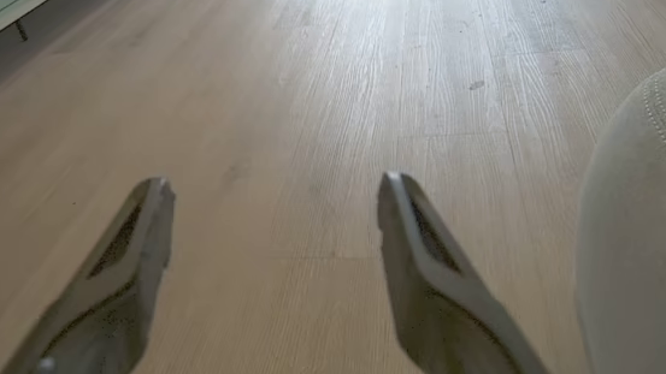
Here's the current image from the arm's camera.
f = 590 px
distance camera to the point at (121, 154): 116 centimetres
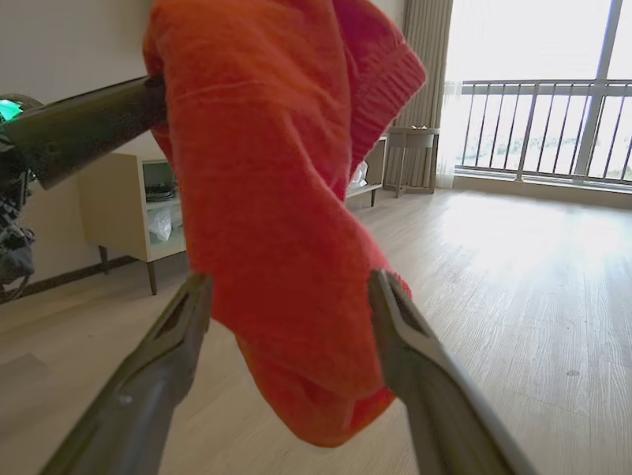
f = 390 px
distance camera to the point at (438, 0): 314 centimetres
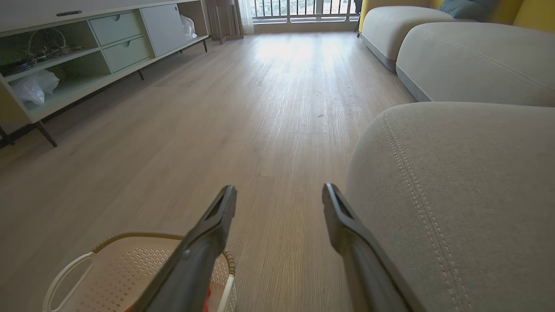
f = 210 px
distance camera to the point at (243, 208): 65 centimetres
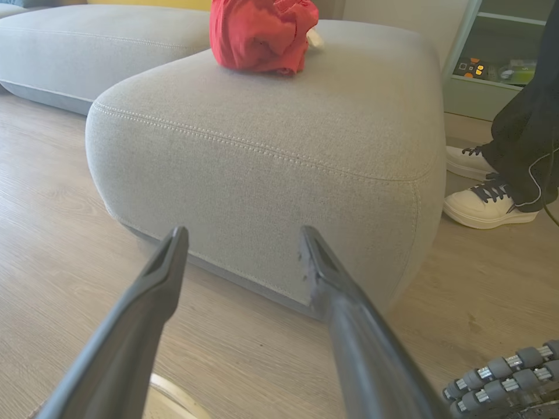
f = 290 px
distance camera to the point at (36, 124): 101 centimetres
